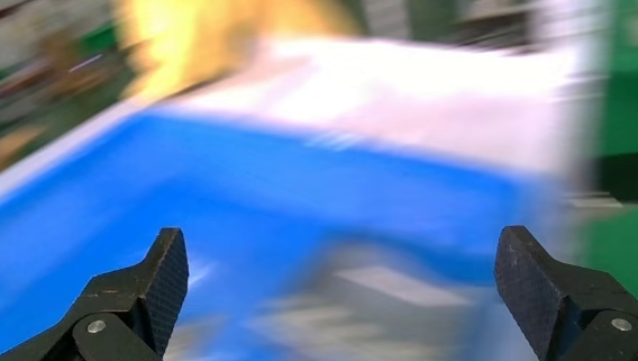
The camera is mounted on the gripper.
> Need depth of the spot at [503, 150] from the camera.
The depth is 448 millimeters.
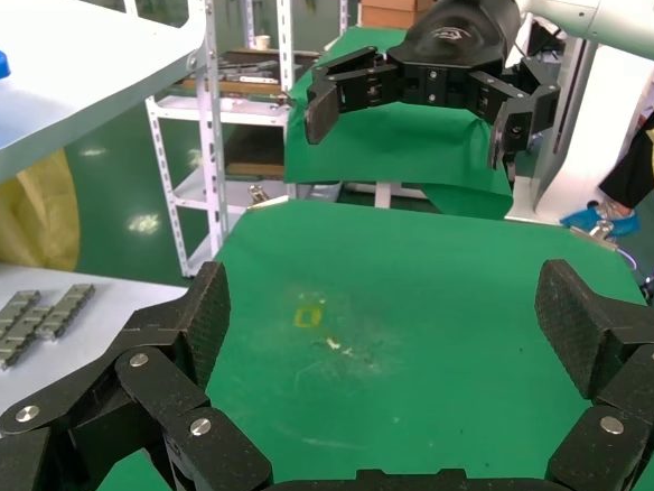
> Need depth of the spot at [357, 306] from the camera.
The depth is 607 millimeters.
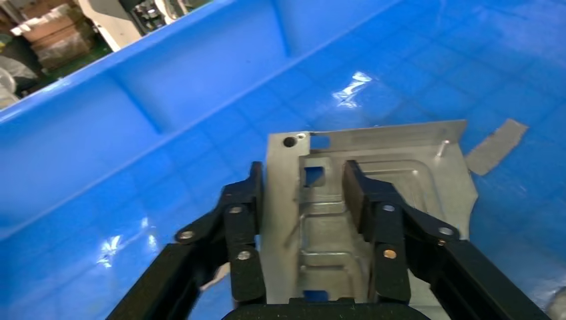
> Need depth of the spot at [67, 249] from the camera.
The depth is 242 millimeters.
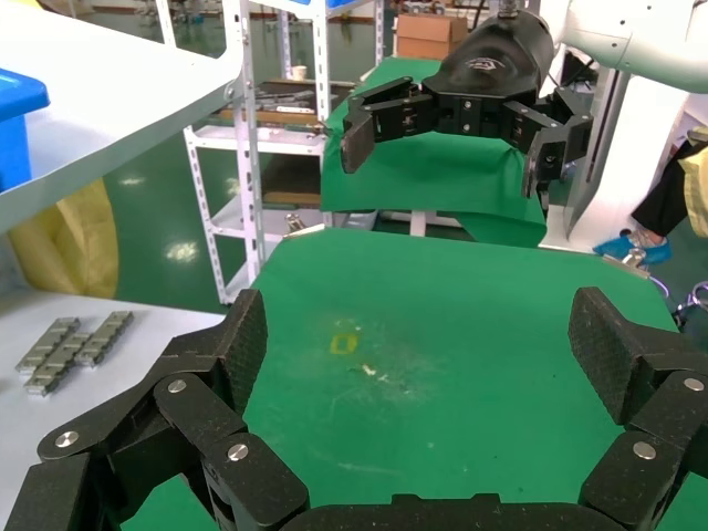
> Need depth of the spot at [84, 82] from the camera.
The depth is 496 millimeters.
